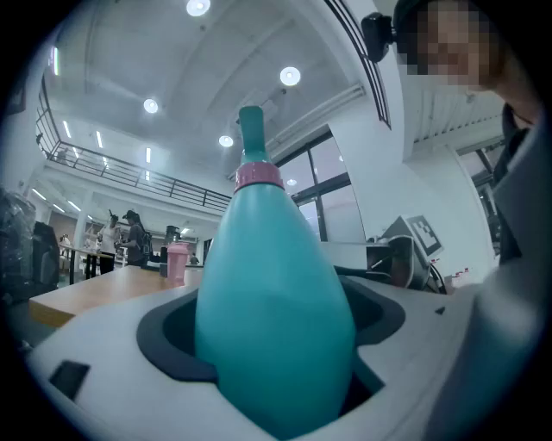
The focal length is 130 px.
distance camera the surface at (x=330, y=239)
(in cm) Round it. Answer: Close to 221 cm.
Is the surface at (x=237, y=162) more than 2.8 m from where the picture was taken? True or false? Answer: True.
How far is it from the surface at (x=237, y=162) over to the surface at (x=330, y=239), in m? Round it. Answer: Straight line: 4.47 m.
